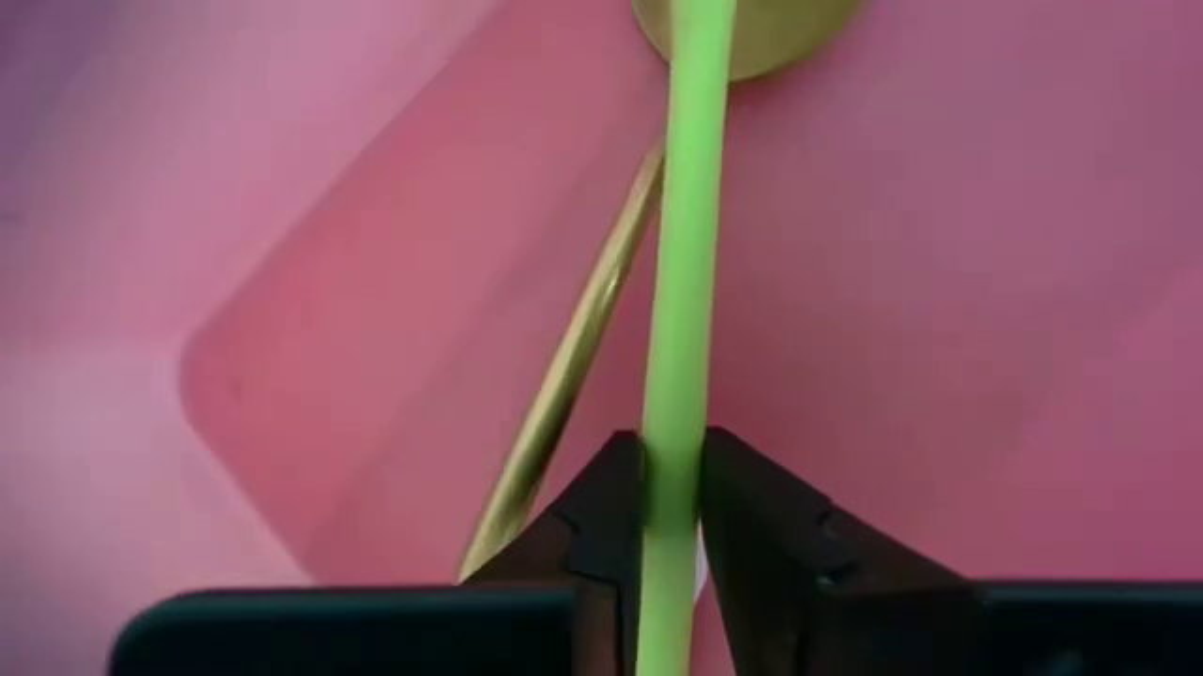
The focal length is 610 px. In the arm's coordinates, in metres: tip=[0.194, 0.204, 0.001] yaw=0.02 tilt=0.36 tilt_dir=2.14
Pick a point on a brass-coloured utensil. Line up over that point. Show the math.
Brass-coloured utensil: pixel (566, 384)
Going straight down, the gripper lands at: (663, 450)
Error right in the picture ≈ -0.020 m
Error up in the picture ≈ 0.010 m
Picture right, in the arm's axes = (cos(yaw), sin(yaw)) = (cos(0.02), sin(0.02)) = (1.000, 0.020)
Picture up, in the arm's axes = (-sin(yaw), cos(yaw)) = (-0.020, 1.000)
Move = error right * picture right + error up * picture up = -0.020 * (1.000, 0.020) + 0.010 * (-0.020, 1.000) = (-0.020, 0.010) m
Target = tip + move = (0.194, 0.204) + (-0.020, 0.010) = (0.174, 0.214) m
Distance to move = sqrt((-0.020)^2 + 0.010^2) = 0.022 m
Lined up before the move (within 0.02 m)? 0.022 >= 0.02, so no
